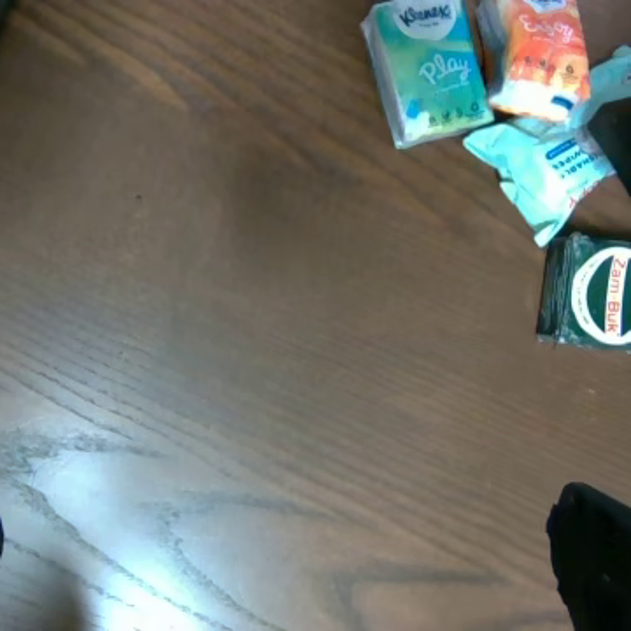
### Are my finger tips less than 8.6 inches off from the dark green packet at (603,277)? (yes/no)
no

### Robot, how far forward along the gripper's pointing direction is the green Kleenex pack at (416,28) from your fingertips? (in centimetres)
26.5

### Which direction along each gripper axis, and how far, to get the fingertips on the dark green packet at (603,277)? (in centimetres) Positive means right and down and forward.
19.0, 5.0, 22.9

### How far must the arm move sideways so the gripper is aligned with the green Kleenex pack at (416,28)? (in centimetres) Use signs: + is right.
7.7

